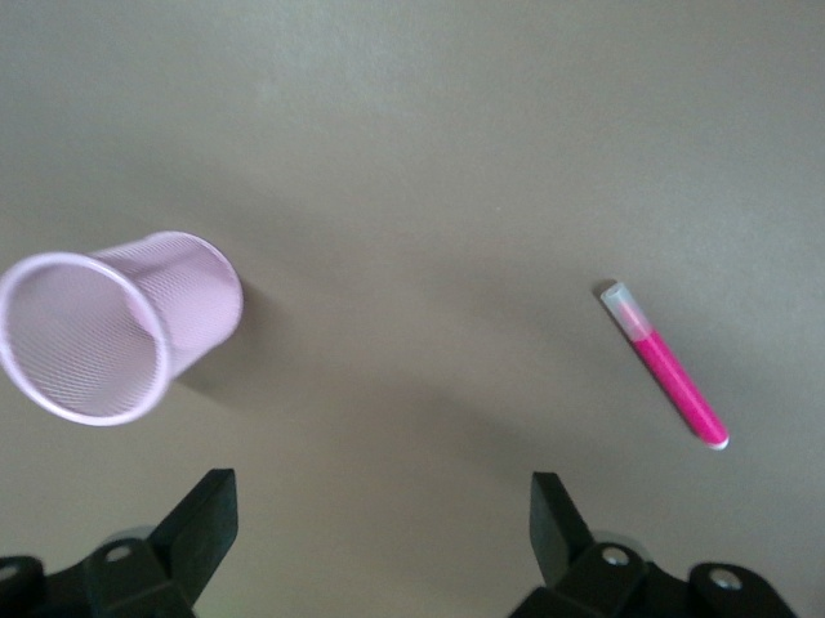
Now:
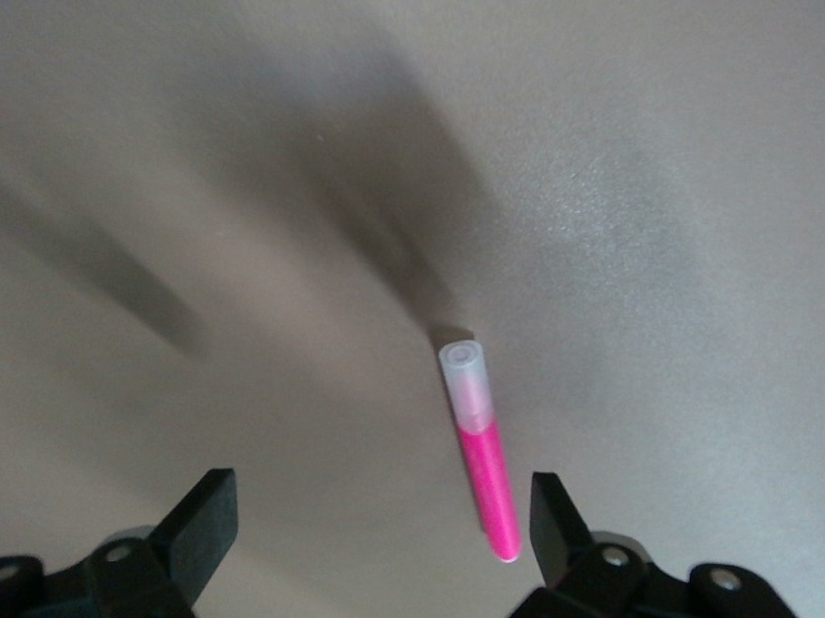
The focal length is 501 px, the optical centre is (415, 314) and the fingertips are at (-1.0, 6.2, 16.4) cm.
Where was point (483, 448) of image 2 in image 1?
[654, 349]
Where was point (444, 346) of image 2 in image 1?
[602, 293]
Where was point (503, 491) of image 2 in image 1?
[684, 381]
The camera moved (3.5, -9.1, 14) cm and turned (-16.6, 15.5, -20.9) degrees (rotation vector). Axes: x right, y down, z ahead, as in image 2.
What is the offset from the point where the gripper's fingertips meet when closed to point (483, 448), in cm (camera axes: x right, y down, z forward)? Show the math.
Match in image 1: (654, 349)
Lens distortion: small
Corrected for the turn = (654, 349) rotated by (16.6, -15.5, 20.9) degrees = (505, 261)
Shift in y = 261 - 448 = -187 px
Pixels from centre = 261 - 314 = -53 px
Depth = (focal length * move down - pixels from centre * move ahead) / shift = (501 * (-9.1) - (-53) * 14) / (-187) = (-4559.1 - (-742)) / (-187) = -3817.1 / (-187) = 20.4 cm
Right of the camera = (x - centre x) * depth / focal length = (483 - 415) * 20.4 / 501 = 2.8 cm
Down from the camera = (y - centre y) * depth / focal length = (448 - 314) * 20.4 / 501 = 5.5 cm
From the fingertips = (right, down, depth) - fingertips = (2.8, 5.5, 20.4) - (-1.0, 6.2, 16.4) = (3.8, -0.7, 4.0) cm
Would closing now pinch that exact spot? no
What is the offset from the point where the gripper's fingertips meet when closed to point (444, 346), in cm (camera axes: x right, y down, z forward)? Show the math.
Match in image 1: (602, 293)
Lens distortion: small
Corrected for the turn = (602, 293) rotated by (16.6, -15.5, 20.9) degrees = (486, 194)
Shift in y = 194 - 346 = -152 px
Pixels from centre = 194 - 314 = -120 px
Depth = (focal length * move down - pixels from centre * move ahead) / shift = (501 * (-9.1) - (-120) * 14) / (-152) = (-4559.1 - (-1680)) / (-152) = -2879.1 / (-152) = 18.9 cm
Right of the camera = (x - centre x) * depth / focal length = (444 - 415) * 18.9 / 501 = 1.1 cm
Down from the camera = (y - centre y) * depth / focal length = (346 - 314) * 18.9 / 501 = 1.2 cm
From the fingertips = (right, down, depth) - fingertips = (1.1, 1.2, 18.9) - (-1.0, 6.2, 16.4) = (2.1, -5.0, 2.5) cm
Would closing now pinch that exact spot? no
